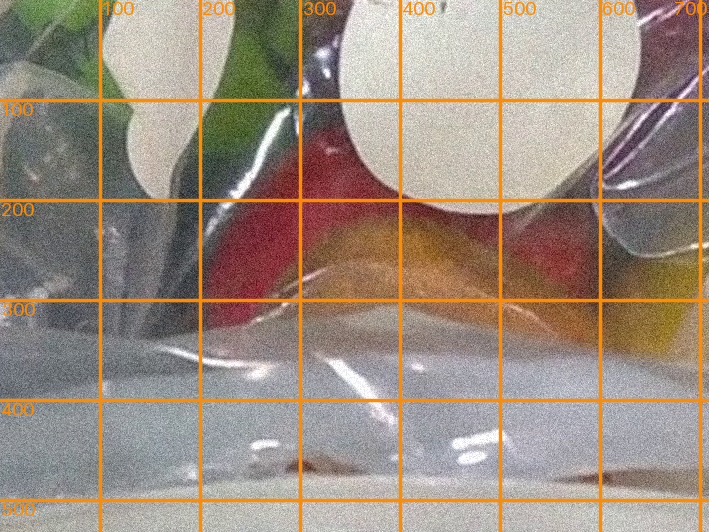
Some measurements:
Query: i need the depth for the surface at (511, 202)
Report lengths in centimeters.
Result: around 11.5 cm
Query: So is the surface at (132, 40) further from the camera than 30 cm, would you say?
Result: no
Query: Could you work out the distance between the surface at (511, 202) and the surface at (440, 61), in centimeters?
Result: around 1.6 cm
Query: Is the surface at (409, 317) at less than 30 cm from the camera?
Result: yes
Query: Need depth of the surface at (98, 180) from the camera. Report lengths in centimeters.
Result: around 12.1 cm
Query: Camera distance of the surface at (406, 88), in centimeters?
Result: around 11.2 cm
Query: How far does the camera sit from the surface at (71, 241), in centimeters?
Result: around 11.8 cm
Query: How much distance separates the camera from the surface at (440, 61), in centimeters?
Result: around 11.2 cm
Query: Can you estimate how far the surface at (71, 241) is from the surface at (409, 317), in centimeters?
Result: around 3.8 cm
